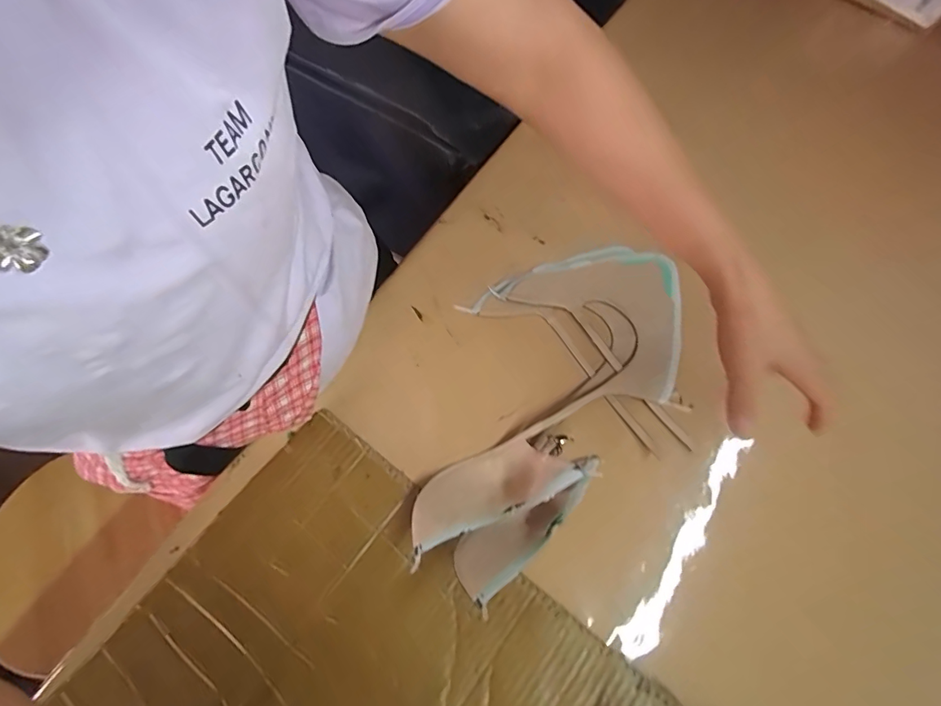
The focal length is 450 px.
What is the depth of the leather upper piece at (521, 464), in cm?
45.4
